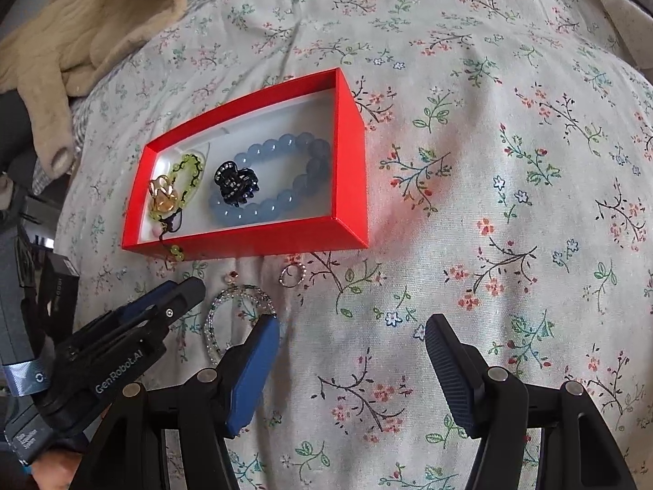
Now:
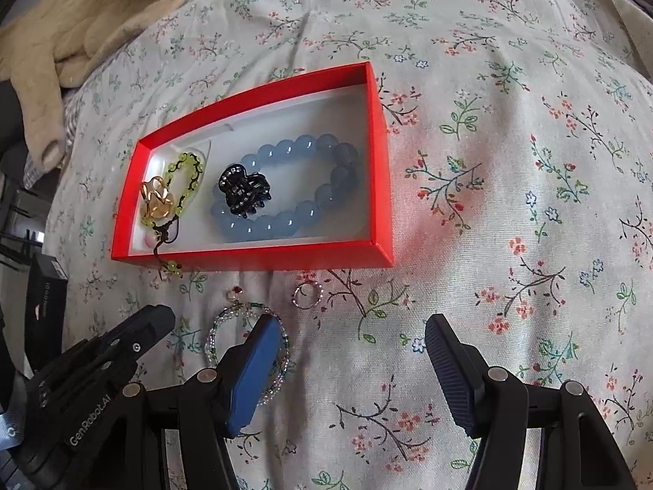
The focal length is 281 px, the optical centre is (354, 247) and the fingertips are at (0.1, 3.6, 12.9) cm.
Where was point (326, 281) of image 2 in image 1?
[309, 263]
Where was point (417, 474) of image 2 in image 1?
[393, 446]
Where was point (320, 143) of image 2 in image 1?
[299, 140]
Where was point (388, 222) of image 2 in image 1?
[359, 206]
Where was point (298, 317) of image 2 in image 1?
[284, 295]
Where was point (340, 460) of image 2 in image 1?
[321, 430]
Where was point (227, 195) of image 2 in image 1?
[221, 187]
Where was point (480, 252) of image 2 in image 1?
[448, 233]
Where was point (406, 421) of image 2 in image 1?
[381, 392]
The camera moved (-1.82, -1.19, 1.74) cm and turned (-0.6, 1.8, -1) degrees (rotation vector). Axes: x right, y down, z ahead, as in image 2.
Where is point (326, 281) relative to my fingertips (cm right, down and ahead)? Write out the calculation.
In image 1: (309, 263)
Lens distortion: small
Without the rotation = (309, 263) rotated by (0.6, -1.8, 1) degrees = (300, 259)
Parallax in x = 300 − 326 = -26 px
Pixels from centre = 300 − 354 = -54 px
Depth = (focal length × move right − pixels from centre × move ahead) ÷ parallax = (281 × (-1.82) − (-54) × 1.74) ÷ (-26) = (-511.42 − (-93.96)) ÷ (-26) = -417.46 ÷ (-26) = 16.1 cm
Right of the camera = (x − centre x) × depth ÷ focal length = (326 − 354) × 16.1 ÷ 281 = -1.6 cm
Down from the camera = (y − centre y) × depth ÷ focal length = (281 − 247) × 16.1 ÷ 281 = 1.9 cm
From the fingertips = (right, down, depth) − fingertips = (-1.6, 1.9, 16.1) − (0.1, 3.6, 12.9) = (-1.7, -1.7, 3.2) cm
Would the fingertips close on that exact spot? no
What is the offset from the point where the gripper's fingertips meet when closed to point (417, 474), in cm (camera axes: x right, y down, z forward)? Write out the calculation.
In image 1: (393, 446)
Lens distortion: too large to triangulate
Depth by eye ≈ 11.2 cm
Right of the camera ≈ 3.4 cm
Down from the camera ≈ 12.2 cm
From the fingertips = (right, down, depth) − fingertips = (3.4, 12.2, 11.2) − (0.1, 3.6, 12.9) = (3.3, 8.6, -1.7) cm
Would the fingertips close on that exact spot? no
